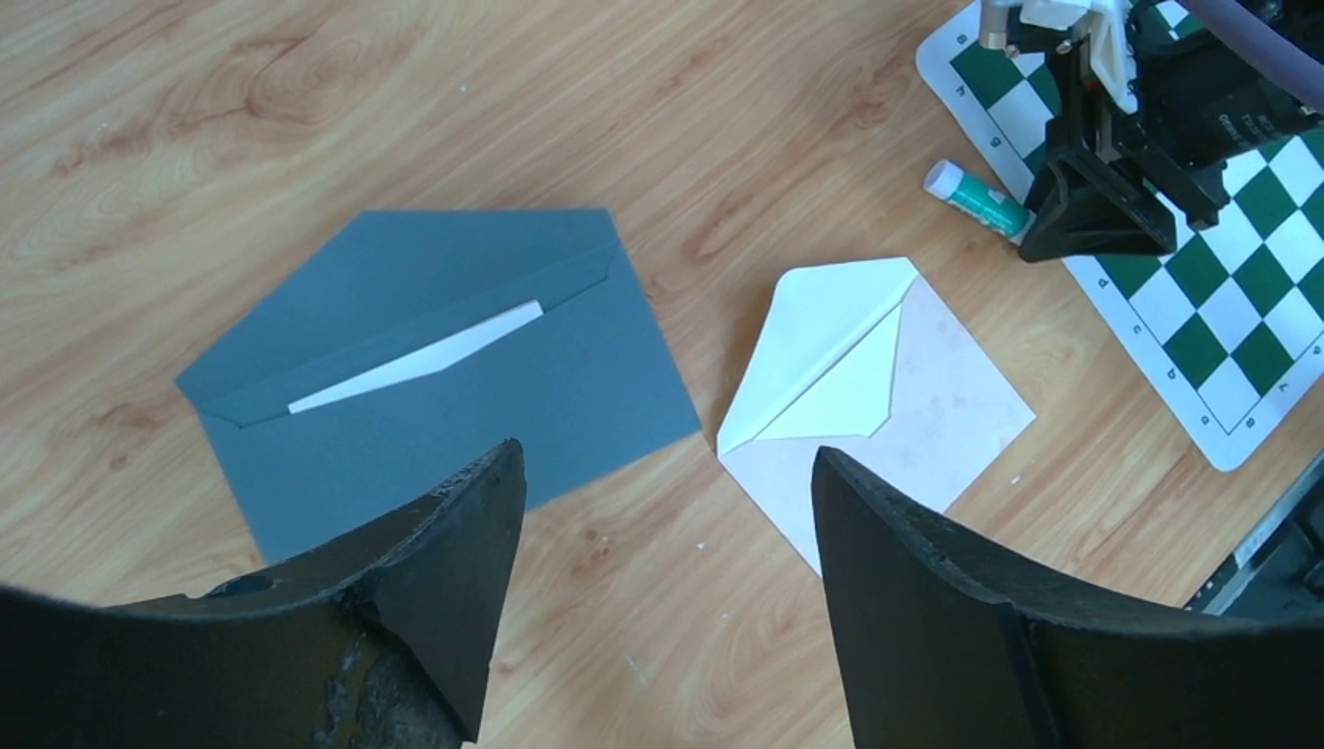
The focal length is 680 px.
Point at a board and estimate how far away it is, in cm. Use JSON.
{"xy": [1210, 311], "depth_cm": 43.3}
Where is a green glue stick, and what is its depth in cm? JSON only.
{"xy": [957, 188], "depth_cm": 38.3}
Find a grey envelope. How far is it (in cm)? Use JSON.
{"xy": [572, 389], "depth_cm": 35.0}
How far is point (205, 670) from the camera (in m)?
0.048
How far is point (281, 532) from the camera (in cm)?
31.9
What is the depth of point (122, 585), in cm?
30.6
